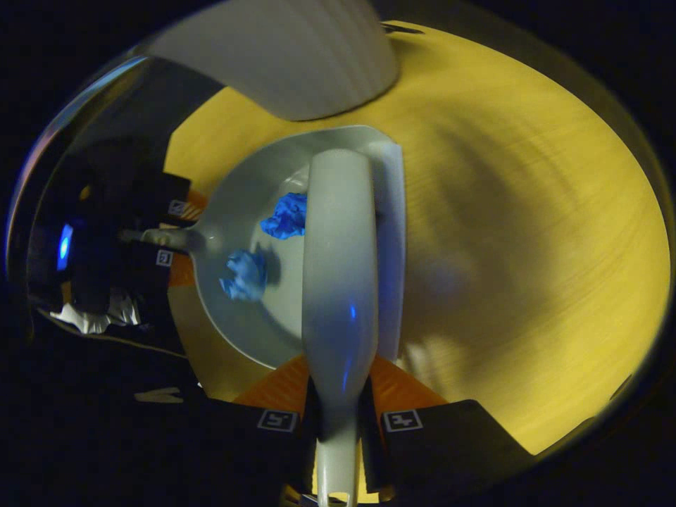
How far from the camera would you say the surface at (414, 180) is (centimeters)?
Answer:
Around 12.5 centimeters
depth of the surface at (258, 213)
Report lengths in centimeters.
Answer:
Around 17.2 centimeters
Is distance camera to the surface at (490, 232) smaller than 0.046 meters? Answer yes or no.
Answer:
No
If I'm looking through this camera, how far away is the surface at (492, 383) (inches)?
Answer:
Around 3.6 inches
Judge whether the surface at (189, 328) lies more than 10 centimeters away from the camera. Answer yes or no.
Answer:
Yes
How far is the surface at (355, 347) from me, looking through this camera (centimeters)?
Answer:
Around 9.2 centimeters
